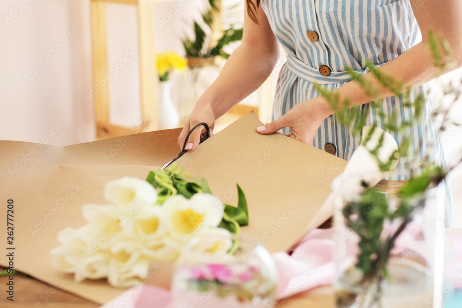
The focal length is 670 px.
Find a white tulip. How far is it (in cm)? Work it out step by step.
Position in the image: (192, 214)
Edges: (166, 220), (223, 206)
Apparent span = √((223 - 166)² + (220 - 206)²) = 59 px
True span ≈ 7.9 cm
Depth = focal length · true span / apparent span = 670 · 7.9 / 59 = 89.7 cm
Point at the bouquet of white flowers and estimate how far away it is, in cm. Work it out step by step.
Position in the image: (146, 227)
Edges: (52, 256), (245, 197)
Apparent span = √((245 - 52)² + (256 - 197)²) = 202 px
True span ≈ 27.4 cm
Depth = focal length · true span / apparent span = 670 · 27.4 / 202 = 90.9 cm
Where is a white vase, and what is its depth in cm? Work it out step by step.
Position in the image: (167, 107)
Edges: (163, 81), (169, 128)
Apparent span = √((169 - 163)² + (128 - 81)²) = 47 px
True span ≈ 22.1 cm
Depth = focal length · true span / apparent span = 670 · 22.1 / 47 = 315.0 cm
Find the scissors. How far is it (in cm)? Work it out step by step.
Position in the image: (186, 141)
Edges: (159, 169), (208, 125)
Apparent span = √((208 - 159)² + (169 - 125)²) = 66 px
True span ≈ 13.4 cm
Depth = focal length · true span / apparent span = 670 · 13.4 / 66 = 136.0 cm
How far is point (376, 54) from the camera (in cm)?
144.5
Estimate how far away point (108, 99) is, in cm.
315.1
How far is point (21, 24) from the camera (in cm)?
267.3
